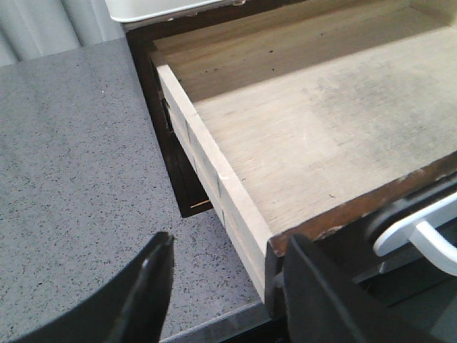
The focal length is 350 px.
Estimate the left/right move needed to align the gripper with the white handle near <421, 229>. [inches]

3.7 inches right.

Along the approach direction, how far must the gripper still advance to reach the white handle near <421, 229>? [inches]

1.9 inches.

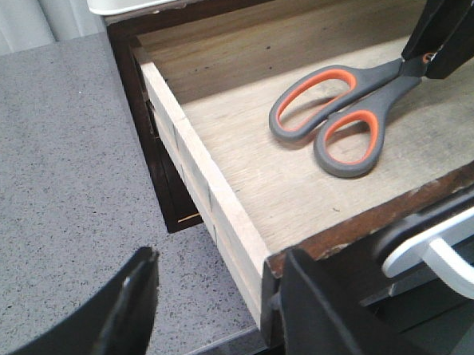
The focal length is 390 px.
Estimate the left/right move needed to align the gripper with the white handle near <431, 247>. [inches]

3.6 inches right.

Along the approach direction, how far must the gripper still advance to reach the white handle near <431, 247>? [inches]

1.8 inches.

